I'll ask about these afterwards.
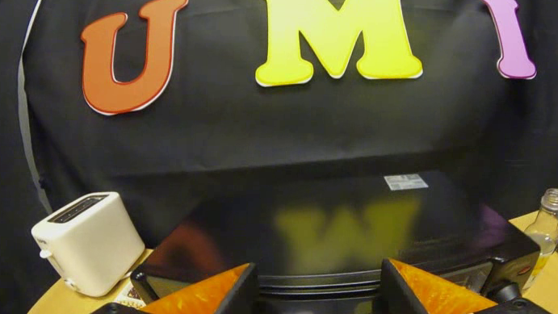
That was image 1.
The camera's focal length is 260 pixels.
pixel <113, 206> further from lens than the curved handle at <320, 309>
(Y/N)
Y
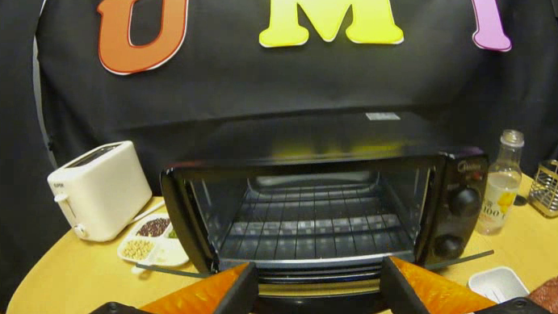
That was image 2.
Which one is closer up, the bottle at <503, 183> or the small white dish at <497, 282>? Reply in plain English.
Going with the small white dish.
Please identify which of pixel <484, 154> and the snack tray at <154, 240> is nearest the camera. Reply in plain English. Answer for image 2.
It's pixel <484, 154>.
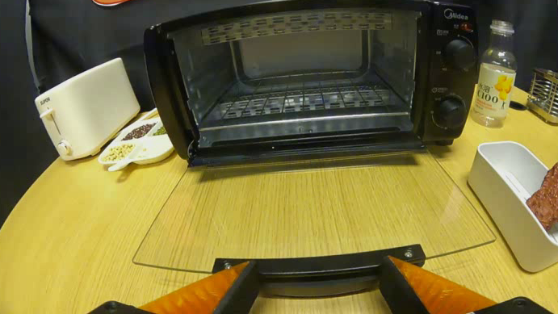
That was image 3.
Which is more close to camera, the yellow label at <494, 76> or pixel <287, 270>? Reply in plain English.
Pixel <287, 270>, I think.
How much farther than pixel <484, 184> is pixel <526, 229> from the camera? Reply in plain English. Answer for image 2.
Around 0.067 m, I think.
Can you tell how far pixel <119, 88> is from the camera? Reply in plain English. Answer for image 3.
Close to 0.449 m.
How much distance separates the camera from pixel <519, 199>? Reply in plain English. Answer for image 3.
The camera is 0.121 m from pixel <519, 199>.
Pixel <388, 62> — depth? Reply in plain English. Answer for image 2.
It's about 0.504 m away.
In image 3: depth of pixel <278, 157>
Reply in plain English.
That's 0.274 m.
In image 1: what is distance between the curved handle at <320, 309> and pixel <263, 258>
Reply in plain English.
approx 0.058 m
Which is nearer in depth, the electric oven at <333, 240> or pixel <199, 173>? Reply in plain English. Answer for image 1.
The electric oven at <333, 240> is closer to the camera.
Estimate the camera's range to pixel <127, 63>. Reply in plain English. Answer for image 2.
It's about 0.514 m away.
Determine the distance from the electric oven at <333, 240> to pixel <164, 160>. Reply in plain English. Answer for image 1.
Around 0.420 m.
